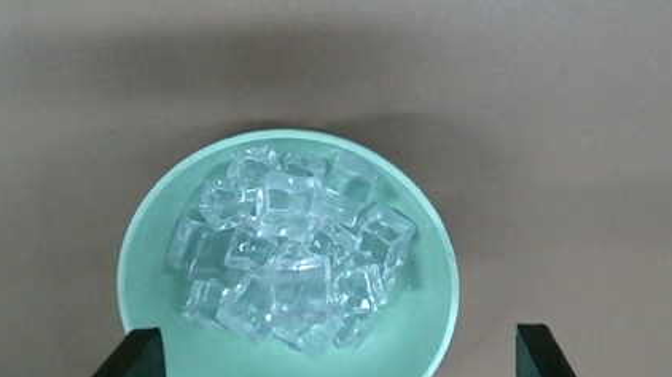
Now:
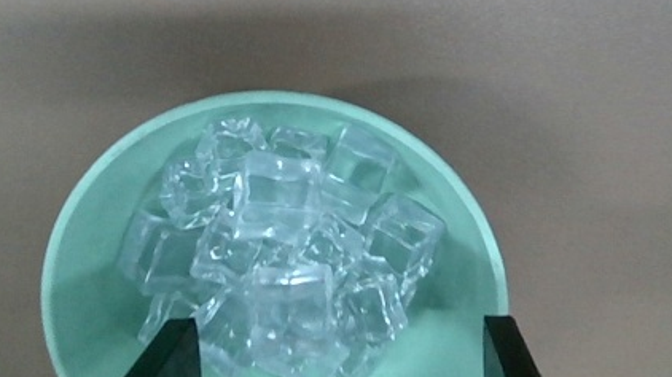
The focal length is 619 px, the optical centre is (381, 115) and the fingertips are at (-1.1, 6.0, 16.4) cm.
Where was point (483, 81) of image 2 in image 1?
[447, 116]
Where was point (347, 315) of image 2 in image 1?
[342, 294]
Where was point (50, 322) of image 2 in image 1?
[122, 298]
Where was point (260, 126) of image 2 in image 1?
[275, 152]
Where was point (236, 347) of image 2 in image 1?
[257, 321]
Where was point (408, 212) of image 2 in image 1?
[388, 217]
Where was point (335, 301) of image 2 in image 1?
[332, 283]
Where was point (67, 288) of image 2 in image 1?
[133, 275]
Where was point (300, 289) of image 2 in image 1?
[306, 273]
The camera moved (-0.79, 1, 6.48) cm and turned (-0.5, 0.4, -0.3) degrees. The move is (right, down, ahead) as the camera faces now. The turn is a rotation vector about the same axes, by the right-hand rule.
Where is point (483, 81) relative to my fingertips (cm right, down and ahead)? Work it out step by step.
Match in image 1: (447, 116)
Lens distortion: small
With the camera's turn undone = (447, 116) rotated by (0.5, -0.4, 0.3) degrees = (443, 111)
Shift in x = 443 - 483 = -40 px
Pixels from centre = 443 - 381 = 62 px
Depth = (focal length × move right - pixels from centre × move ahead) / shift = (619 × (-0.79) - 62 × 6.48) / (-40) = (-489.01 - 401.76) / (-40) = -890.77 / (-40) = 22.3 cm
Right of the camera = (x - centre x) × depth / focal length = (483 - 381) × 22.3 / 619 = 3.7 cm
Down from the camera = (y - centre y) × depth / focal length = (81 - 115) × 22.3 / 619 = -1.2 cm
Offset = (right, down, depth) - fingertips = (3.7, -1.2, 22.3) - (-1.1, 6.0, 16.4) = (4.8, -7.2, 5.9) cm
Between the fingers? no
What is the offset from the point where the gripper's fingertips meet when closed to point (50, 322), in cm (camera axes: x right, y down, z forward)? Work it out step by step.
Match in image 1: (122, 298)
Lens distortion: small
With the camera's turn undone = (122, 298) rotated by (0.5, -0.4, 0.3) degrees = (117, 291)
Shift in x = 117 - 50 = 67 px
Pixels from centre = 117 - 381 = -264 px
Depth = (focal length × move right - pixels from centre × move ahead) / shift = (619 × (-0.79) - (-264) × 6.48) / 67 = (-489.01 - (-1710.72)) / 67 = 1221.71 / 67 = 18.2 cm
Right of the camera ≈ -9.9 cm
Down from the camera ≈ 6.2 cm
Offset = (right, down, depth) - fingertips = (-9.9, 6.2, 18.2) - (-1.1, 6.0, 16.4) = (-8.8, 0.2, 1.8) cm
Between the fingers? no
